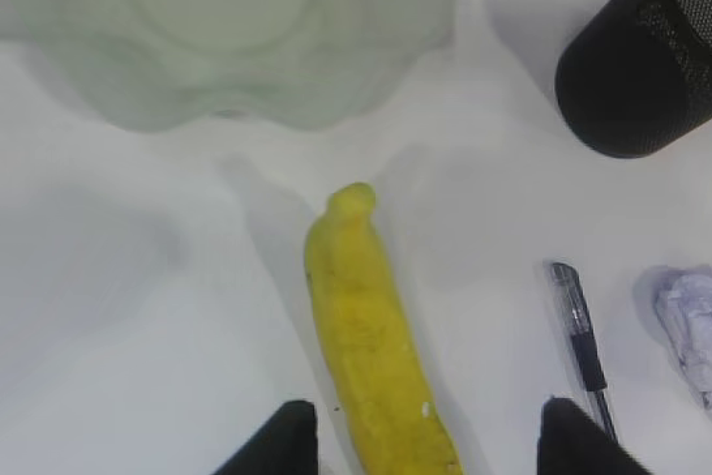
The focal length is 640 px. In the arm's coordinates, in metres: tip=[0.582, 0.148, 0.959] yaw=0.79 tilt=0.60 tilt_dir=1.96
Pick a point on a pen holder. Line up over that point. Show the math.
Pen holder: pixel (670, 55)
Going straight down, the gripper lands at: (319, 414)
Error right in the image ≈ 0.131 m
Error up in the image ≈ 0.151 m
Image right, in the arm's axes = (cos(yaw), sin(yaw)) = (cos(0.79), sin(0.79)) = (0.704, 0.710)
Image up, in the arm's axes = (-sin(yaw), cos(yaw)) = (-0.710, 0.704)
Move = error right · image right + error up · image up = 0.131 · (0.704, 0.710) + 0.151 · (-0.710, 0.704) = (-0.015, 0.199) m
New position = tip + move = (0.582, 0.148) + (-0.015, 0.199) = (0.567, 0.347) m
Distance to move = √((-0.015)² + 0.199²) = 0.200 m
Lined up before the move (within 0.02 m)? 0.200 ≥ 0.02, so no
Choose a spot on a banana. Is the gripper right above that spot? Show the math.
Banana: pixel (404, 446)
Going straight down, the gripper lands at: (319, 414)
Error right in the image ≈ 0.032 m
Error up in the image ≈ -0.011 m
Image right, in the arm's axes = (cos(yaw), sin(yaw)) = (cos(0.79), sin(0.79)) = (0.704, 0.710)
Image up, in the arm's axes = (-sin(yaw), cos(yaw)) = (-0.710, 0.704)
Move = error right · image right + error up · image up = 0.032 · (0.704, 0.710) + (-0.011) · (-0.710, 0.704) = (0.030, 0.015) m
New position = tip + move = (0.582, 0.148) + (0.030, 0.015) = (0.612, 0.163) m
Distance to move = √(0.030² + 0.015²) = 0.034 m
Lined up (within 0.02 m)? 0.034 ≥ 0.02, so no
